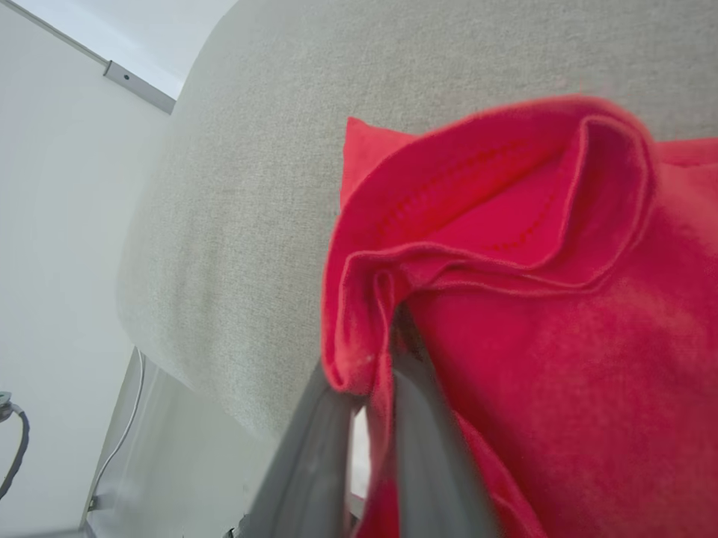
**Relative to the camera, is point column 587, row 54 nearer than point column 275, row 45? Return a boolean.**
True

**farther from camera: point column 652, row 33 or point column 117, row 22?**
Point column 117, row 22

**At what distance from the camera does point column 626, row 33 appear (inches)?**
5.4 inches

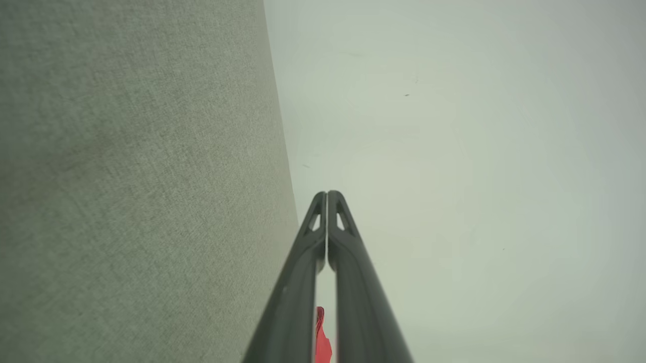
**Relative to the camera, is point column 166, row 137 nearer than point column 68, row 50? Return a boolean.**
False

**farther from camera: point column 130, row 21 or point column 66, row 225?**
Point column 130, row 21

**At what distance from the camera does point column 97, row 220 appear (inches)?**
5.0 inches

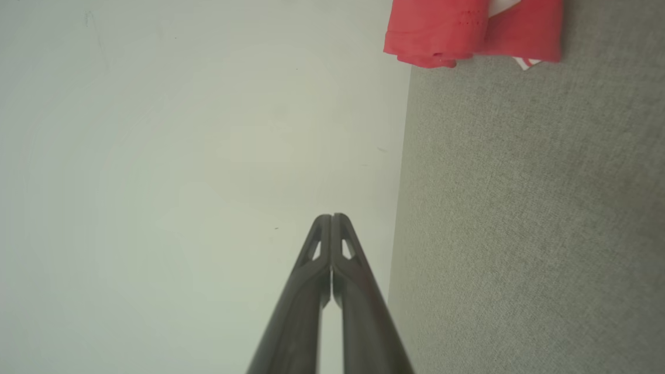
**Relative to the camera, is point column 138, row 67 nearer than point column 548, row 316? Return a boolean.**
False

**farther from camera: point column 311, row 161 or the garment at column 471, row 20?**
Point column 311, row 161

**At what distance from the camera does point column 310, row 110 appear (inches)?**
19.7 inches

